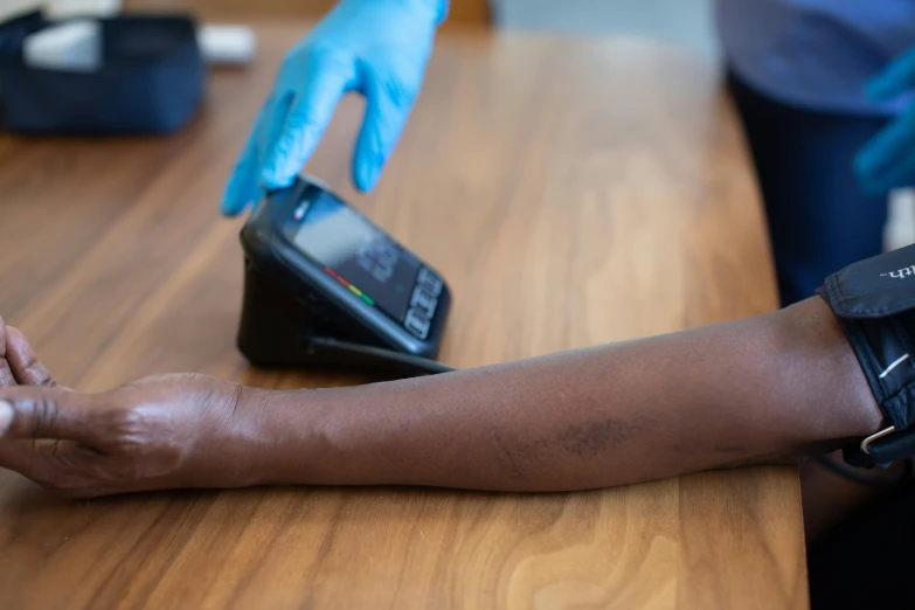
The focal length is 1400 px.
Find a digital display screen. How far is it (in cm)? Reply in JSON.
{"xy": [357, 254], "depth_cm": 74.6}
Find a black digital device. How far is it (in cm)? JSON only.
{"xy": [334, 289], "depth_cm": 71.2}
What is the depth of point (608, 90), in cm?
107.3
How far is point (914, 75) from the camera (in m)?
0.98
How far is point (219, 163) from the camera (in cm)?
94.6
